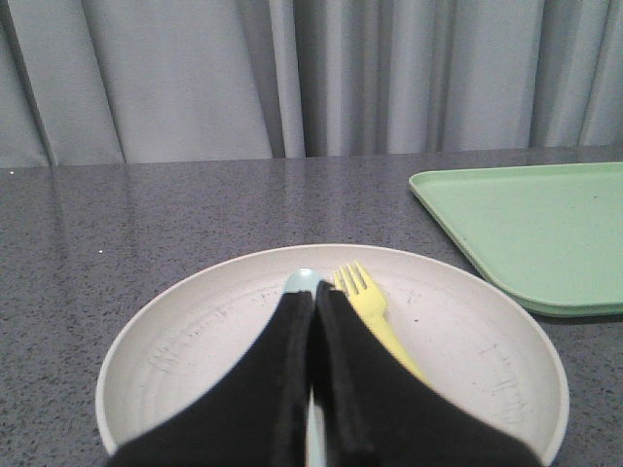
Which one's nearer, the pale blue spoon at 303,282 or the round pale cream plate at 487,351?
The round pale cream plate.
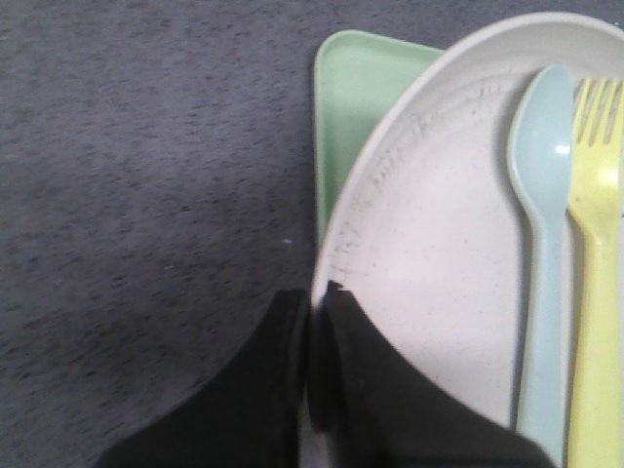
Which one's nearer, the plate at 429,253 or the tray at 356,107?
The plate.
